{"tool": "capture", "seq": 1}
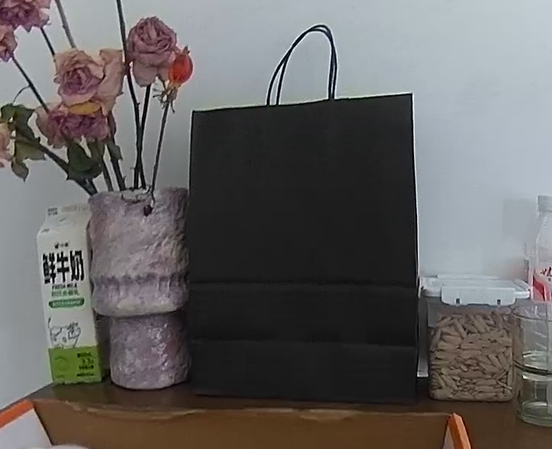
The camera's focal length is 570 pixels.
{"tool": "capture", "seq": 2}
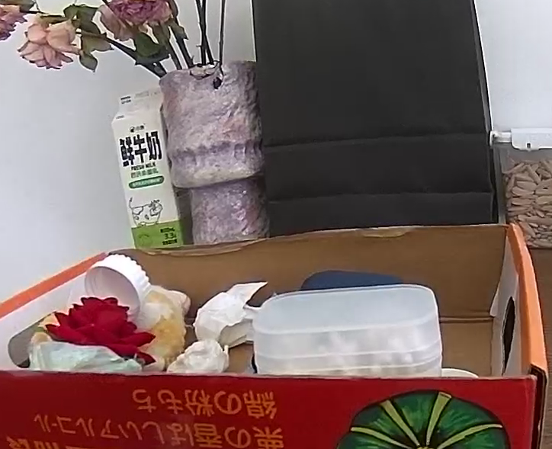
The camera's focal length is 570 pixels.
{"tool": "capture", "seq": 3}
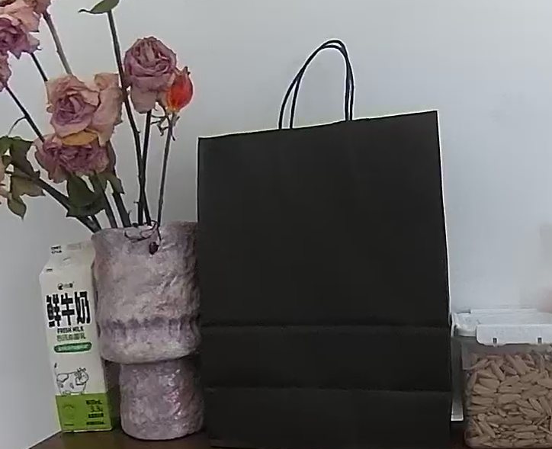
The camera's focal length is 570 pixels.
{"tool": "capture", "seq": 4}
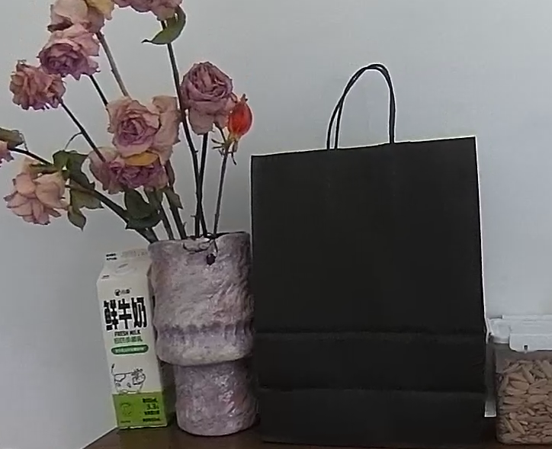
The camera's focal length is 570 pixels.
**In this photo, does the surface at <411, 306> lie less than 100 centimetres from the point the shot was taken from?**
yes

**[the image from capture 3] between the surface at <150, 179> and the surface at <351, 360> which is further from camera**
surface at <150, 179>

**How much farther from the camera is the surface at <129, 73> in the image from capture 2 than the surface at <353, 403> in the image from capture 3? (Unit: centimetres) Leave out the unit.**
32.4

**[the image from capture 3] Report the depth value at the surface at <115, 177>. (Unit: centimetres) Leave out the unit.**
57.3

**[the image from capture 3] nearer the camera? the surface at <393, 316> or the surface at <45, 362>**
surface at <393, 316>

